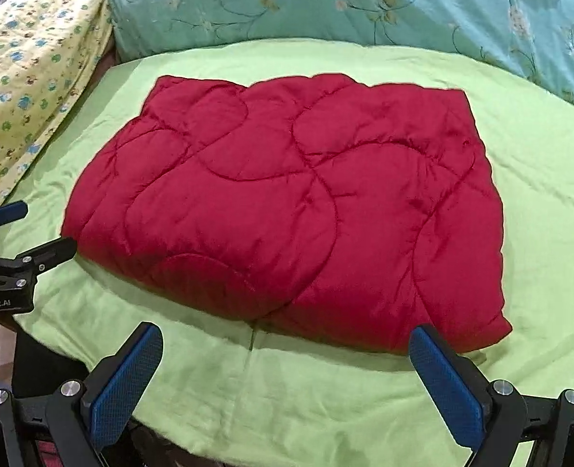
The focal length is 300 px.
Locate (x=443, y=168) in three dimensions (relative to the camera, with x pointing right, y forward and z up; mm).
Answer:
(148, 248, 62)

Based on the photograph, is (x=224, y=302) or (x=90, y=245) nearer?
(x=224, y=302)

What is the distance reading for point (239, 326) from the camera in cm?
28.4

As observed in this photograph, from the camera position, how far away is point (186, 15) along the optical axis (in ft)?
1.917

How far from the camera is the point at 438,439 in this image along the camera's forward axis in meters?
0.176

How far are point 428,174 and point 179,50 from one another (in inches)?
30.46

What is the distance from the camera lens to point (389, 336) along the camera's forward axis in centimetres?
19.5

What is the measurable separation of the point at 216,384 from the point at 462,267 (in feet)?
0.781

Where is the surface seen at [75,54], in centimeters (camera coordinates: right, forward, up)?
(-55.6, 52.8, 47.8)

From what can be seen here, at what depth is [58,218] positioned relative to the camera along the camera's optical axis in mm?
413

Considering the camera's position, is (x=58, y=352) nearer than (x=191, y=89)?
Yes

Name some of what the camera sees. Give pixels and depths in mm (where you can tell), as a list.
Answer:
- lime-green sheet (567,246)
- red quilted padded garment (292,217): 234 mm

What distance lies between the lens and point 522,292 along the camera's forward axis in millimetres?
240

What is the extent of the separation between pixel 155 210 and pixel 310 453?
25.7 cm

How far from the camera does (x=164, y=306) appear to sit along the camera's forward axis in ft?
1.013

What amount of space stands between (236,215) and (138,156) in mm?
172

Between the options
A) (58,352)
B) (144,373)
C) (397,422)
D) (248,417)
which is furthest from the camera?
(58,352)

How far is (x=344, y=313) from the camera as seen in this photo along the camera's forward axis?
0.204 meters
